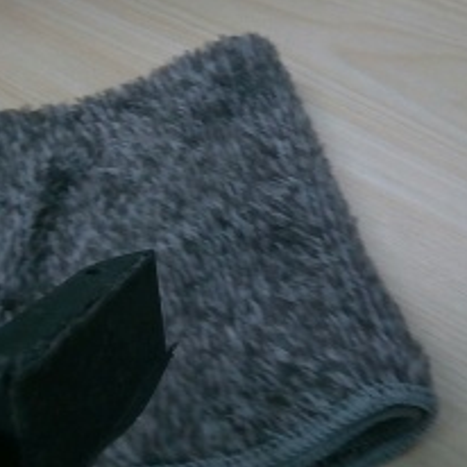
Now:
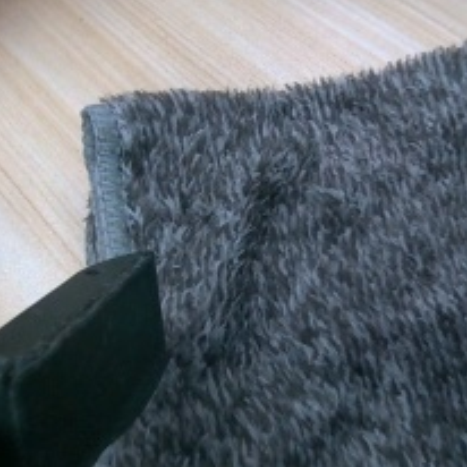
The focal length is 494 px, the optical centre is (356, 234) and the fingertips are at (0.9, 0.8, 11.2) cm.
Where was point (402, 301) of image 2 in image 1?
[157, 236]
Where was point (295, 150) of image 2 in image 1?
[85, 146]
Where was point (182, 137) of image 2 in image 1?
out of view
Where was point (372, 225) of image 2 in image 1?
[143, 190]
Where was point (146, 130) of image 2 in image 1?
out of view
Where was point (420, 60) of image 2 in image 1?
[173, 62]
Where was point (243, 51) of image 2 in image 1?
[48, 75]
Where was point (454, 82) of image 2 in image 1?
[197, 74]
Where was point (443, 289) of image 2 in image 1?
[188, 223]
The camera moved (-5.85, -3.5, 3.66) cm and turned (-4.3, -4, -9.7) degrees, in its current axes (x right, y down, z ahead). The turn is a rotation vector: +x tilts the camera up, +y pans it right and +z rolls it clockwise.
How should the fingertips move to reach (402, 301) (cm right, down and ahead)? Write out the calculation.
Match in image 1: (157, 236)
Lens distortion: small
Corrected for the turn = (157, 236) rotated by (4.3, 4, 9.7) degrees = (201, 169)
Parallax in x = 201 - 402 = -201 px
Pixels from centre = 201 - 356 = -155 px
Depth = (focal length · move right - pixels from centre · move ahead) / parallax = (494 · (-5.85) - (-155) · 3.66) / (-201) = (-2889.9 - (-567.3)) / (-201) = -2322.6 / (-201) = 11.6 cm
Right of the camera = (x - centre x) · depth / focal length = (402 - 356) · 11.6 / 494 = 1.1 cm
Down from the camera = (y - centre y) · depth / focal length = (301 - 234) · 11.6 / 494 = 1.6 cm
Offset = (right, down, depth) - fingertips = (1.1, 1.6, 11.6) - (0.9, 0.8, 11.2) = (0.2, 0.8, 0.4) cm
Would closing now pinch that exact spot? yes
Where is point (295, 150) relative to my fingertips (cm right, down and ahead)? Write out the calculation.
Match in image 1: (85, 146)
Lens distortion: small
Corrected for the turn = (85, 146) rotated by (4.3, 4, 9.7) degrees = (145, 70)
Parallax in x = 145 - 295 = -150 px
Pixels from centre = 145 - 356 = -211 px
Depth = (focal length · move right - pixels from centre · move ahead) / parallax = (494 · (-5.85) - (-211) · 3.66) / (-150) = (-2889.9 - (-772.26)) / (-150) = -2117.64 / (-150) = 14.1 cm
Right of the camera = (x - centre x) · depth / focal length = (295 - 356) · 14.1 / 494 = -1.7 cm
Down from the camera = (y - centre y) · depth / focal length = (150 - 234) · 14.1 / 494 = -2.4 cm
Offset = (right, down, depth) - fingertips = (-1.7, -2.4, 14.1) - (0.9, 0.8, 11.2) = (-2.6, -3.2, 2.9) cm
Would closing now pinch that exact spot? no
